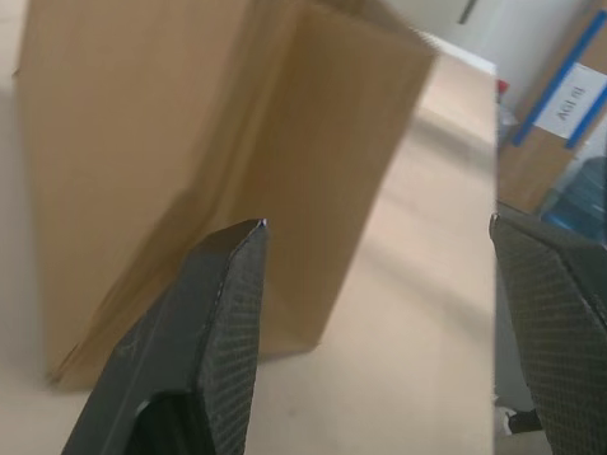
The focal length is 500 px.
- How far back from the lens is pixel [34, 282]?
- 7.8 inches.
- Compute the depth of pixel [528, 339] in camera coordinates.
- 3.3 inches.
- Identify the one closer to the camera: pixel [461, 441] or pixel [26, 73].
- Pixel [461, 441].
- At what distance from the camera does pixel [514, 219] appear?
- 3.6 inches.
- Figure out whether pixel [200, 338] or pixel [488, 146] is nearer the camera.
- Pixel [200, 338].
